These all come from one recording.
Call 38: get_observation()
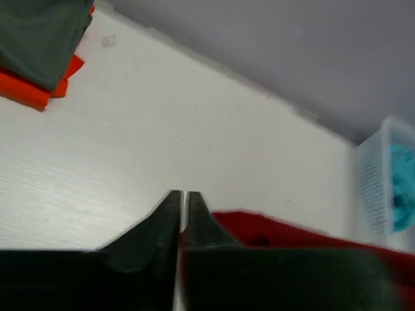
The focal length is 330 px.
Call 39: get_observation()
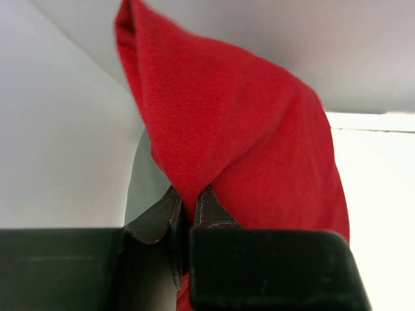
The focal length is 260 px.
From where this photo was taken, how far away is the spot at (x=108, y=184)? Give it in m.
0.382 metres
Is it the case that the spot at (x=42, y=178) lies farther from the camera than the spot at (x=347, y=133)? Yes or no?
no
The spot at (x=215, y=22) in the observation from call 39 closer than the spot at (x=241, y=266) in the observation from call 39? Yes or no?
no
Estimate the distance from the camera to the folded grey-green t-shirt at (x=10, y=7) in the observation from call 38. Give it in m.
0.445 metres
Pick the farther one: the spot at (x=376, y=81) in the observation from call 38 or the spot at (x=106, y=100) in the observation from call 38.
the spot at (x=376, y=81) in the observation from call 38
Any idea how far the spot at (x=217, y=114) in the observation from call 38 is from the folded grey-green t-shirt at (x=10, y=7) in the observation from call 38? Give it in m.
0.383 metres
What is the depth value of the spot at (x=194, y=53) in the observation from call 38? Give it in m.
0.679 metres
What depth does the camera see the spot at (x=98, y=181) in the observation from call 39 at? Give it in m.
0.363 metres
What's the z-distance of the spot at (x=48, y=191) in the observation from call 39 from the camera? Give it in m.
0.289 metres
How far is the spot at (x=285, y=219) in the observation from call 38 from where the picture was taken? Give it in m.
0.670 metres
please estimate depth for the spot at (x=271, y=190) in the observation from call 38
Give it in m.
0.674 metres
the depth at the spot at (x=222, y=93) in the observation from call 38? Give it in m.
0.684 metres
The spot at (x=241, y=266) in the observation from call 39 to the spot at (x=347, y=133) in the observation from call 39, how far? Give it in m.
0.358 metres
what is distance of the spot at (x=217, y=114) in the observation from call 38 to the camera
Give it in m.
0.661 metres
